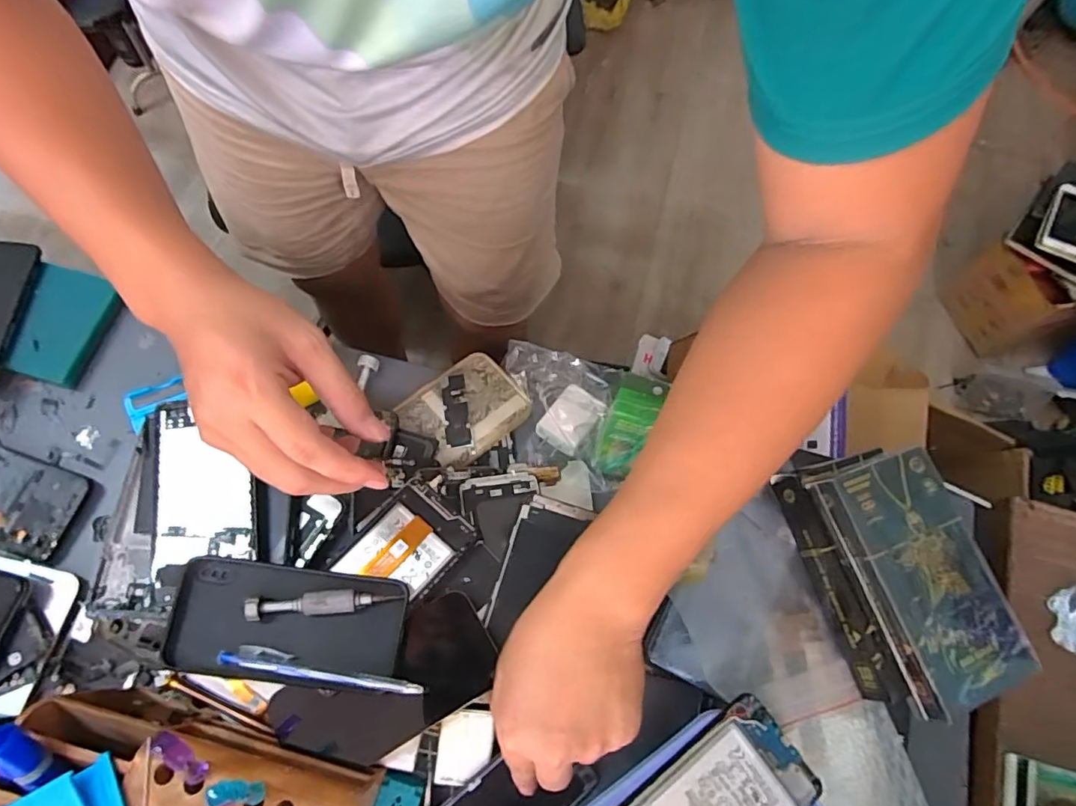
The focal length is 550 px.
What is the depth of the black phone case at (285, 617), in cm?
38.8
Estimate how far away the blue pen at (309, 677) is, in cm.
37.6
